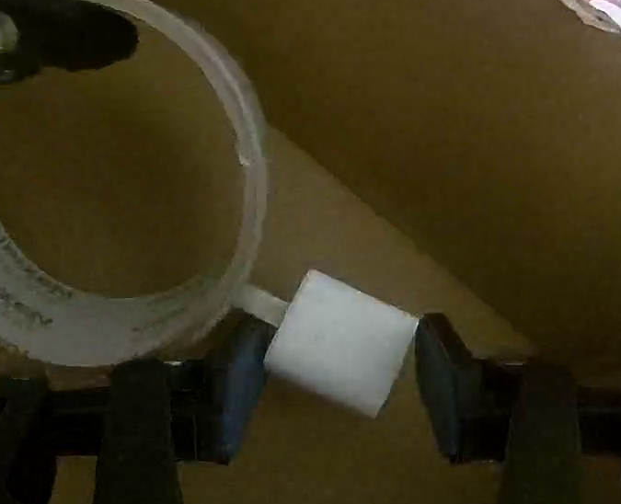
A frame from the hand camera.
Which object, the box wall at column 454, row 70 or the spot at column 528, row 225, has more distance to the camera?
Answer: the spot at column 528, row 225
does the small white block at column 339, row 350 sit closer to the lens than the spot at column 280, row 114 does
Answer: yes
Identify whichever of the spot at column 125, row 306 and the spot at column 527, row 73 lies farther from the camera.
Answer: the spot at column 125, row 306
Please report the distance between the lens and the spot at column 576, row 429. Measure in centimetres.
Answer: roughly 7.5 centimetres
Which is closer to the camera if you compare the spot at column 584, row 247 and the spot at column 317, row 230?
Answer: the spot at column 584, row 247
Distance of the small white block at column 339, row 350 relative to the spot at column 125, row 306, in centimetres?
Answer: roughly 7.4 centimetres
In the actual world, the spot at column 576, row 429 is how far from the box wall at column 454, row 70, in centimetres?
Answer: roughly 9.0 centimetres
